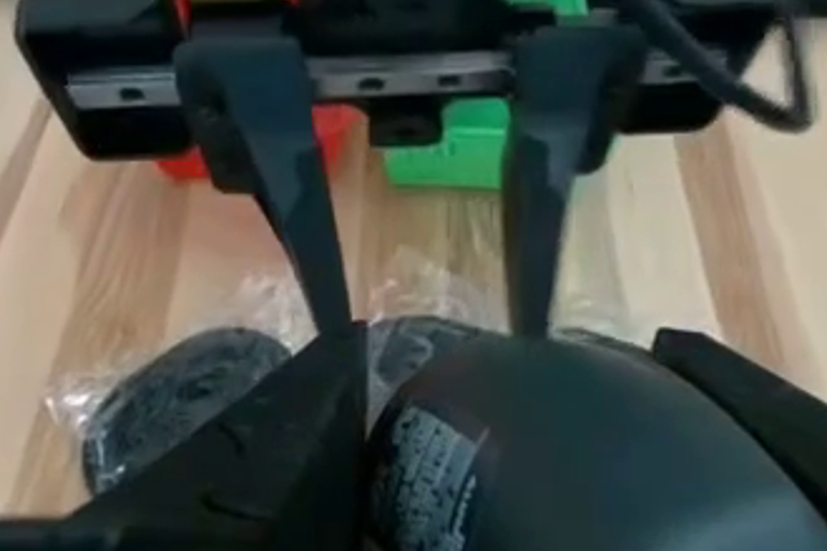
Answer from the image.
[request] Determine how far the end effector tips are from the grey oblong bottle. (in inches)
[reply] 1.8 inches
